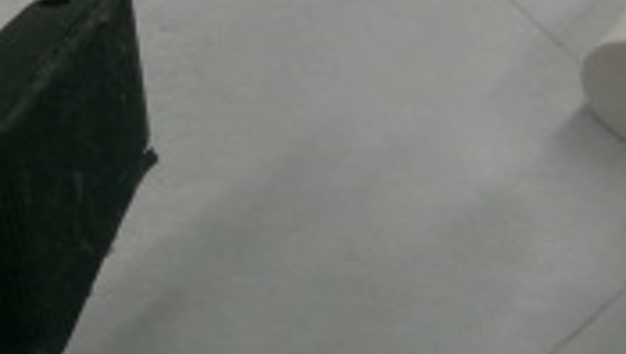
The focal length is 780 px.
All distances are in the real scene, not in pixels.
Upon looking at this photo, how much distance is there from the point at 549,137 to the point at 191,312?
0.210 feet

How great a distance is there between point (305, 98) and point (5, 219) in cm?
6.9

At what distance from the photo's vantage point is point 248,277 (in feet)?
0.400

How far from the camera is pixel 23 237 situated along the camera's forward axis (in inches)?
2.97

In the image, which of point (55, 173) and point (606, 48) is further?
point (606, 48)

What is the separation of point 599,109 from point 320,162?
4.7 centimetres

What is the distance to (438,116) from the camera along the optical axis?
0.431 feet

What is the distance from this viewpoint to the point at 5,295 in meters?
0.077

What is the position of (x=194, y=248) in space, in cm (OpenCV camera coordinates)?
(-1.8, 1.1, 12.4)

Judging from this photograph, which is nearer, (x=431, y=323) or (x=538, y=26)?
(x=431, y=323)

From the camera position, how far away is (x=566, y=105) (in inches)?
5.14

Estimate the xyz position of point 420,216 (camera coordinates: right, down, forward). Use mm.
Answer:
(17, 6, 124)

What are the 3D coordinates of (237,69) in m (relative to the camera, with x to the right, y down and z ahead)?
(-0.013, -0.019, 0.138)

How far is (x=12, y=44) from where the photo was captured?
0.273 feet

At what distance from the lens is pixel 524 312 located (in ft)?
0.383

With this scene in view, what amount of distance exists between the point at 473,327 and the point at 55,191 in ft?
0.213

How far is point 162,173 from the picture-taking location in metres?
0.130

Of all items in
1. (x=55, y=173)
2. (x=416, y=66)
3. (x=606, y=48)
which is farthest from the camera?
(x=416, y=66)

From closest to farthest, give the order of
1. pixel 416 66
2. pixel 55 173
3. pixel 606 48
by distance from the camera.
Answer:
pixel 55 173
pixel 606 48
pixel 416 66

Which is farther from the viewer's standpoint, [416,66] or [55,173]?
[416,66]

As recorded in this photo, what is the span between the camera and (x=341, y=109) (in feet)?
0.437

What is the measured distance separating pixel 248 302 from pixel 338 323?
1.4 cm

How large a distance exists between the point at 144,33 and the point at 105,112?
0.176 ft
